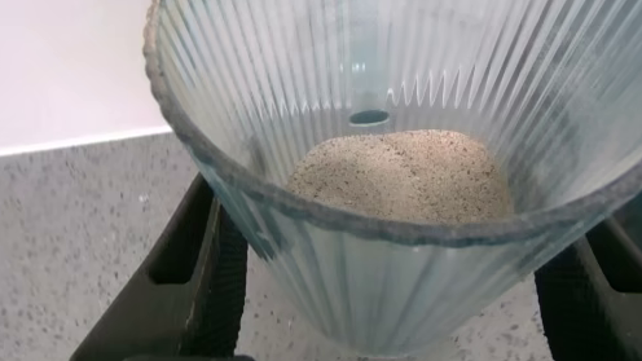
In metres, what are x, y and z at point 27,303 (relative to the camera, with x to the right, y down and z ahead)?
(-0.191, 0.080, 0.286)

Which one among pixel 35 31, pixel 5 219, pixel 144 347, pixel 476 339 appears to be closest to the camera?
pixel 144 347

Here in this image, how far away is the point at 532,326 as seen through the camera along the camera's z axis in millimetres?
219

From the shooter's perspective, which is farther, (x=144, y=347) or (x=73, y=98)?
(x=73, y=98)

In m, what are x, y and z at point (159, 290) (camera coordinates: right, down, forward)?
(-0.029, 0.020, 0.077)

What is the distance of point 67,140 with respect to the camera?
0.354 m

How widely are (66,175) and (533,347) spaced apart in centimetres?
34.7

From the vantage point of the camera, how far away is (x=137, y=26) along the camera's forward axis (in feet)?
0.873

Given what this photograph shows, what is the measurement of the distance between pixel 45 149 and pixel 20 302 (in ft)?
0.427

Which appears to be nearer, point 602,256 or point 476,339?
point 602,256

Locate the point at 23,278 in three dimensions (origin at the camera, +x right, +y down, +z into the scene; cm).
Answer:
(-20.1, 6.7, 29.6)

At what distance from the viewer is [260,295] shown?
258 millimetres

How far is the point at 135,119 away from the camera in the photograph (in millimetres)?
336

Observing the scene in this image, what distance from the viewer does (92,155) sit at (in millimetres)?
344

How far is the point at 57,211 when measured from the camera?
12.64 inches

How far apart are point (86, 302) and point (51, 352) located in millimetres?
33

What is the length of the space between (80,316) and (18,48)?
17.6 cm

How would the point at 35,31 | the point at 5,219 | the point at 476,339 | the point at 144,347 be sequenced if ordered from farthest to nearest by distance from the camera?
the point at 5,219 > the point at 35,31 > the point at 476,339 > the point at 144,347

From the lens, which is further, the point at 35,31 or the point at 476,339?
the point at 35,31

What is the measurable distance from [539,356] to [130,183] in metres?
0.294

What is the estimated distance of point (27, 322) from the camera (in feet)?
0.913

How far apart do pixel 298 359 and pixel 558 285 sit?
0.575ft

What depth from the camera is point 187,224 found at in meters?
0.092
